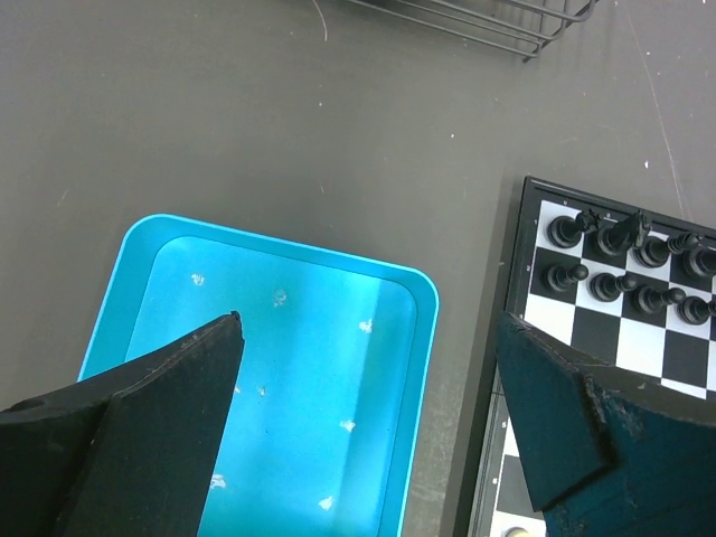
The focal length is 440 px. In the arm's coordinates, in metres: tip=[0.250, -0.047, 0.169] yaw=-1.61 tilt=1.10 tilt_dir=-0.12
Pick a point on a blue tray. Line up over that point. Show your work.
Blue tray: at (314, 461)
Spot straight below the gripper: (332, 346)
Gap right in the picture: about -0.010 m
Gap up in the picture: about -0.073 m
Picture right, in the arm's axes = (cos(yaw), sin(yaw)) = (cos(-1.61), sin(-1.61)) = (-0.039, -0.999)
Picture up, in the arm's axes = (-sin(yaw), cos(yaw)) = (0.999, -0.039)
Move = gap right * picture right + gap up * picture up = -0.010 * (-0.039, -0.999) + (-0.073) * (0.999, -0.039) = (-0.073, 0.013) m
Goal = tip + move = (0.250, -0.047) + (-0.073, 0.013) = (0.177, -0.034) m
Length of the move = sqrt((-0.073)^2 + 0.013^2) = 0.074 m
Lined up already (within 0.02 m)? 0.074 >= 0.02, so no
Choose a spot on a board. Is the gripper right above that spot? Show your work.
Board: at (672, 351)
Spot straight below the gripper: (332, 346)
Gap right in the picture: about 0.241 m
Gap up in the picture: about -0.004 m
Picture right, in the arm's axes = (cos(yaw), sin(yaw)) = (cos(-1.61), sin(-1.61)) = (-0.039, -0.999)
Picture up, in the arm's axes = (-sin(yaw), cos(yaw)) = (0.999, -0.039)
Move = gap right * picture right + gap up * picture up = 0.241 * (-0.039, -0.999) + (-0.004) * (0.999, -0.039) = (-0.013, -0.241) m
Goal = tip + move = (0.250, -0.047) + (-0.013, -0.241) = (0.237, -0.288) m
Length of the move = sqrt((-0.013)^2 + (-0.241)^2) = 0.241 m
Lined up (within 0.02 m)? 0.241 >= 0.02, so no
